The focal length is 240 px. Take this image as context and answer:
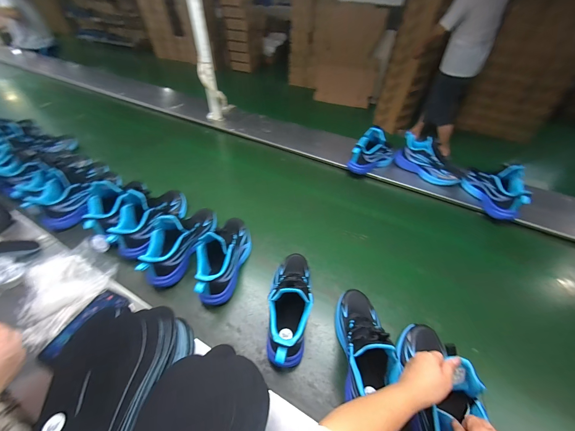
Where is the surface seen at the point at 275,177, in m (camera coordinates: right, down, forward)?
(-0.053, -0.165, 1.066)

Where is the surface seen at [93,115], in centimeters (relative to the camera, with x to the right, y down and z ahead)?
(-104.3, -53.8, 130.5)

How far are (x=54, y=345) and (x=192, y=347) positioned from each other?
0.904 feet

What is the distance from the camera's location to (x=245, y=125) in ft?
4.04

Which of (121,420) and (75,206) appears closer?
(121,420)

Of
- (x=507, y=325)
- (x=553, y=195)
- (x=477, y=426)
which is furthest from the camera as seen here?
(x=553, y=195)

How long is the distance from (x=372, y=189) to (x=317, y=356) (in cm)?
64.0

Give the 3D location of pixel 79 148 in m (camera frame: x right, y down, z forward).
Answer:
(-0.910, -0.295, 1.063)

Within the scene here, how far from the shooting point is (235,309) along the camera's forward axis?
0.60 m

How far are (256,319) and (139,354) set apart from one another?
247mm

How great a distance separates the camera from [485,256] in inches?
30.24

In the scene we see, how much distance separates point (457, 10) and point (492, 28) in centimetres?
26.1

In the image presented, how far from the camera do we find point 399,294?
2.112 ft

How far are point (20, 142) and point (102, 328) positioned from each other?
2.965 ft

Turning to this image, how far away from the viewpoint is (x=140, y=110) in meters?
1.34

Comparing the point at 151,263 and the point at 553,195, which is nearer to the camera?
the point at 151,263

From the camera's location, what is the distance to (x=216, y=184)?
1.10 meters

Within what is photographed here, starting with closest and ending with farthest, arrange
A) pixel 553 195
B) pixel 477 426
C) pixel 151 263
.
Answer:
pixel 477 426 < pixel 151 263 < pixel 553 195

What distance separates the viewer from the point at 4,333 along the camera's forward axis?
1.301ft

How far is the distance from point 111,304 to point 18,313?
0.639ft

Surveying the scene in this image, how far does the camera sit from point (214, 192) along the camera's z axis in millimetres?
1033

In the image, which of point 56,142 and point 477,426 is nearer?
point 477,426

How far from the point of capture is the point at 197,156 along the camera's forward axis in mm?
1257
